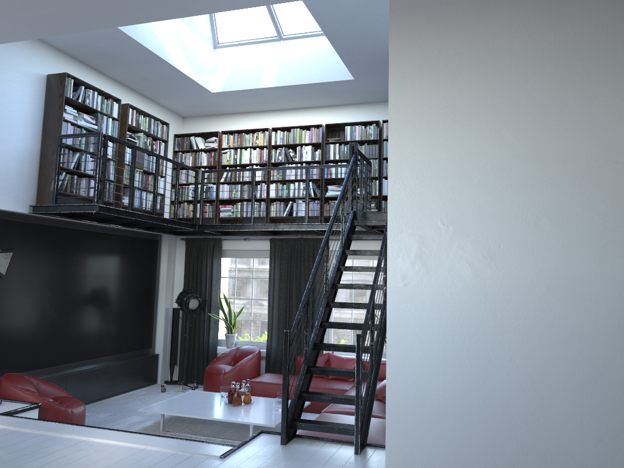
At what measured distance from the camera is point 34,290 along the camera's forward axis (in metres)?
6.52

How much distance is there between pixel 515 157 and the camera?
10.9ft

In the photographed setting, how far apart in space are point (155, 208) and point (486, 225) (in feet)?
16.2

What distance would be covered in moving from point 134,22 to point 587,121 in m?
3.54

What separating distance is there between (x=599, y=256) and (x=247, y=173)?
20.7 ft

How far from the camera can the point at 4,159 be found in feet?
19.7

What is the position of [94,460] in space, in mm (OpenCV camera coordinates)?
(-1435, 1639, 3567)

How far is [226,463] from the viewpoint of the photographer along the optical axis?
11.7 ft

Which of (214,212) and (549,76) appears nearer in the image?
(549,76)

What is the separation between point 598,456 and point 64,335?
622 centimetres

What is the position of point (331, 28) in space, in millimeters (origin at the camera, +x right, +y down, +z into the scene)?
(214, -2049, 6033)

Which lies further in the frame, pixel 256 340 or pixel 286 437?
pixel 256 340

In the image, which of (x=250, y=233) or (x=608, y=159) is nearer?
(x=608, y=159)

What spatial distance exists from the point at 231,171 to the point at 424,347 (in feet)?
17.4

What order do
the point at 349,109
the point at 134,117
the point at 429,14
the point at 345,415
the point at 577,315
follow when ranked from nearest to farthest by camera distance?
the point at 577,315 < the point at 429,14 < the point at 345,415 < the point at 134,117 < the point at 349,109

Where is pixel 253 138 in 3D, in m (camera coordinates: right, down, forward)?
(-0.95, -1.21, 8.79)

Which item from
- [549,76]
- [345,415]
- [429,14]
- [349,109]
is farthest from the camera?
[349,109]

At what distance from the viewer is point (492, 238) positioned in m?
3.30

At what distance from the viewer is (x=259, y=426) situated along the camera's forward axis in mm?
6382

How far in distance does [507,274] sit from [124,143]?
4915 mm

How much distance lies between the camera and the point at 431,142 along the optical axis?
11.5 ft

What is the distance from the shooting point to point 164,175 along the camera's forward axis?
8499 millimetres

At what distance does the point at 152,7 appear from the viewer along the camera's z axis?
4.23 meters
